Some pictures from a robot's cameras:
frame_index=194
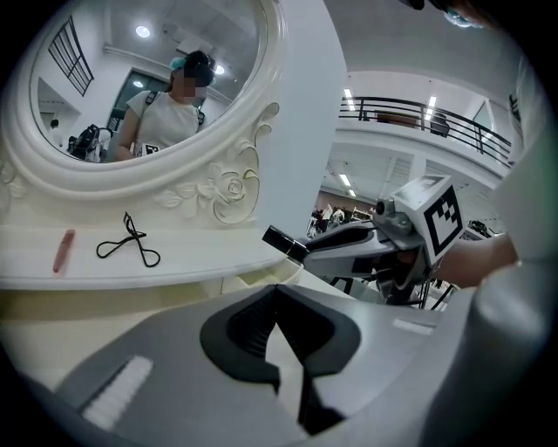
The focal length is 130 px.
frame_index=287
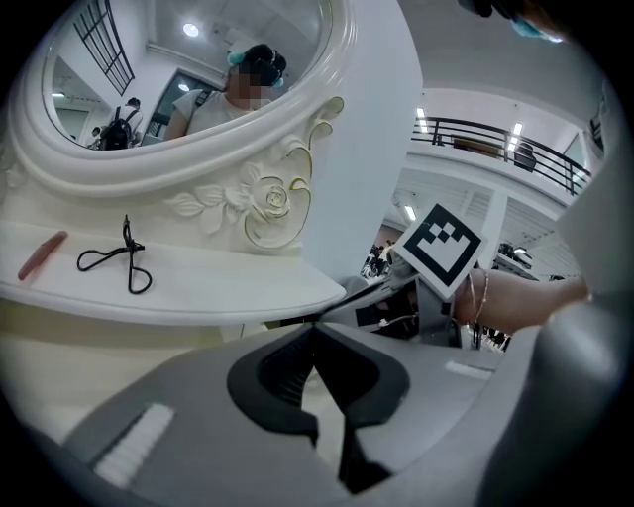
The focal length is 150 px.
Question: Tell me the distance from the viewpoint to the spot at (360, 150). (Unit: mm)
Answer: 350 millimeters

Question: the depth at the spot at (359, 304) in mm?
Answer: 142 millimeters

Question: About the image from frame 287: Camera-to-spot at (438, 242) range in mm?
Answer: 101 millimeters

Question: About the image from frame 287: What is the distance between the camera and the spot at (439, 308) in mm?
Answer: 95 millimeters

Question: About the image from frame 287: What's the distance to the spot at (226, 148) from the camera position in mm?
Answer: 142 millimeters

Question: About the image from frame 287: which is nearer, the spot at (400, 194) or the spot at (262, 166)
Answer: the spot at (262, 166)

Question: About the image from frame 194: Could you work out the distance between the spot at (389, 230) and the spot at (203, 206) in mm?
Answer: 296 millimeters

